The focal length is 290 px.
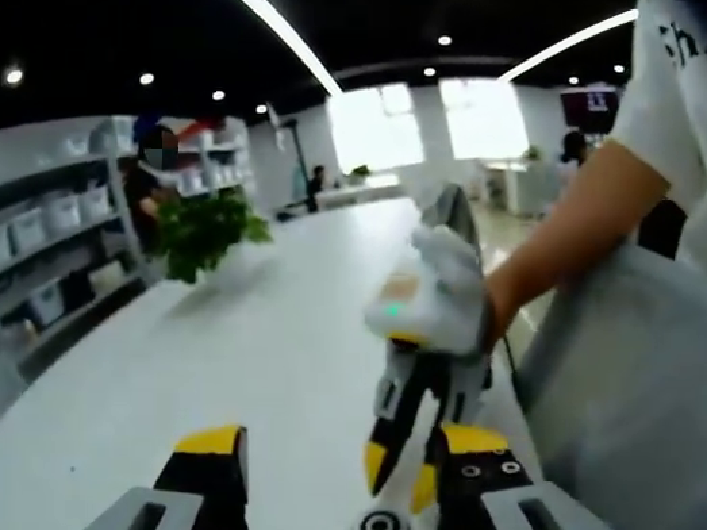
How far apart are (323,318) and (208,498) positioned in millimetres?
469

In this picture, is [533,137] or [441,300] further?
[533,137]

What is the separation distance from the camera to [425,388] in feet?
0.697

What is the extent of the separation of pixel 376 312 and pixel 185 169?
363.1cm

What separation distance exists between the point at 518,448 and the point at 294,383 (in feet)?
0.949

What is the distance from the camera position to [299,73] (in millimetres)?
3907

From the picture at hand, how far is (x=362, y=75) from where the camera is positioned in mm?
4393

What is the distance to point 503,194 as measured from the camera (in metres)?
4.295

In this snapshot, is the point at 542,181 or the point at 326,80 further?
the point at 326,80

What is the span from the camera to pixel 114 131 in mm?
1606

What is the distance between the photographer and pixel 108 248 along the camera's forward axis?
199.8 centimetres

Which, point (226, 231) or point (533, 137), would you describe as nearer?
point (226, 231)

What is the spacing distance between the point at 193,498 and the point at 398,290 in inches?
5.83

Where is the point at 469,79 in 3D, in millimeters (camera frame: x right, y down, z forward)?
(2179, -3473, 4184)

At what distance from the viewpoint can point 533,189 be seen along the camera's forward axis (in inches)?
135.78

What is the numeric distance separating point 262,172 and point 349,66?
241.9 centimetres

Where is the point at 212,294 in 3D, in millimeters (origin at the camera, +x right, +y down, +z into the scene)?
(-414, 80, 772)

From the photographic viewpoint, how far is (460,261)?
0.153 m

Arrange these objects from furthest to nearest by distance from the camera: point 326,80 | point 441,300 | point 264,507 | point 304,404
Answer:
point 326,80 > point 304,404 > point 264,507 > point 441,300

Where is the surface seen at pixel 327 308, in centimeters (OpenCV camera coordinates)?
(-5.0, 8.5, 55.1)

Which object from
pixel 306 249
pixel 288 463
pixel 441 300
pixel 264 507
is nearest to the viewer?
pixel 441 300

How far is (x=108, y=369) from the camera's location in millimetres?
441

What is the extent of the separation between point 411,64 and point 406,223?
4.135 m
